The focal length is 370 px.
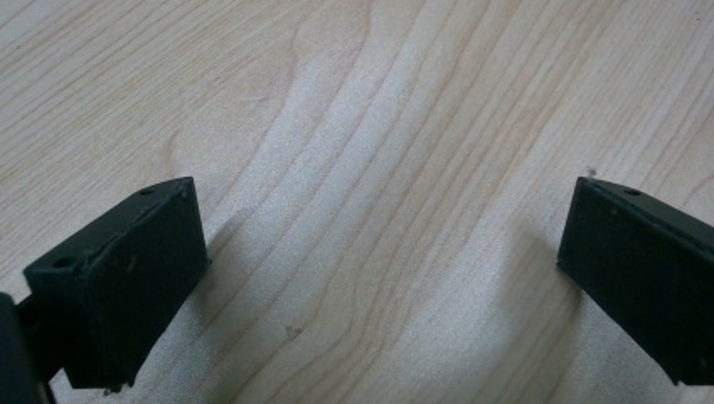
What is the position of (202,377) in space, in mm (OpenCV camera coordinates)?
(-41, 47, 97)

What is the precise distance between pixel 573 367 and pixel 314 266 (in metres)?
0.075

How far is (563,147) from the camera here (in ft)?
0.385

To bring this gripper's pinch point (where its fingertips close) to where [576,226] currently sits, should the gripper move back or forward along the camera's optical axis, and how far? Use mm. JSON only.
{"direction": "back", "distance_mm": 27}

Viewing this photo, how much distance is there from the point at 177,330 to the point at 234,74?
0.280 feet

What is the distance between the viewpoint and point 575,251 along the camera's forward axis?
86mm

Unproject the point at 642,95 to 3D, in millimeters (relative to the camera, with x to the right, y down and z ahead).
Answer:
(97, -36, 123)

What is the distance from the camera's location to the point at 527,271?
10.5cm

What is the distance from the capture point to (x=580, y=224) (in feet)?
0.275

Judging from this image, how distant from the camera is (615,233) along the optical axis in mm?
74

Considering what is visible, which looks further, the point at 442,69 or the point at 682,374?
the point at 442,69

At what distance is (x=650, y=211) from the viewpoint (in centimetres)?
6.8

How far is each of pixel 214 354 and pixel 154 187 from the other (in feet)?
0.159

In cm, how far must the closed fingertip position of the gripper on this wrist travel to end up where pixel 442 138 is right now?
3.0

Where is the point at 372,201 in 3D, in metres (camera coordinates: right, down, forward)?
(0.005, 0.000, 0.112)

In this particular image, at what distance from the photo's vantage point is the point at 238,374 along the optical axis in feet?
0.318

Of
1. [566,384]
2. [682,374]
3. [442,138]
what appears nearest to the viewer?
[682,374]

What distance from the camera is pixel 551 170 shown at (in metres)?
0.115

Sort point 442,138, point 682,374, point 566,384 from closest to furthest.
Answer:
point 682,374, point 566,384, point 442,138

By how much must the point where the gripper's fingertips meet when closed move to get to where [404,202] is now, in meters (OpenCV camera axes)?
(0.005, -0.002, 0.000)

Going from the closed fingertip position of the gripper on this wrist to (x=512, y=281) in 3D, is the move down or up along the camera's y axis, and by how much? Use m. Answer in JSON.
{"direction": "down", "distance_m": 0.021}

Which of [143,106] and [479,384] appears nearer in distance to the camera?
[479,384]

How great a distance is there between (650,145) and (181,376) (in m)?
0.157

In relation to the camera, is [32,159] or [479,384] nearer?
[479,384]

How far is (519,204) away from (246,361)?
0.298 ft

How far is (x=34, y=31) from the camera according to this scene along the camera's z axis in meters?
0.136
